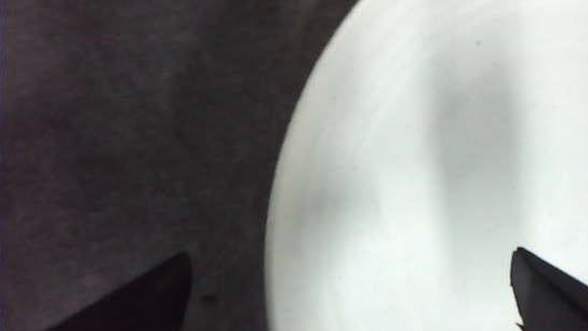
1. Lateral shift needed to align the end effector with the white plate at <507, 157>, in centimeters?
Looks like 4.7 centimeters right.
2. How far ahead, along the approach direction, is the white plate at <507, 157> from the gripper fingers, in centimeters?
3.8 centimeters.
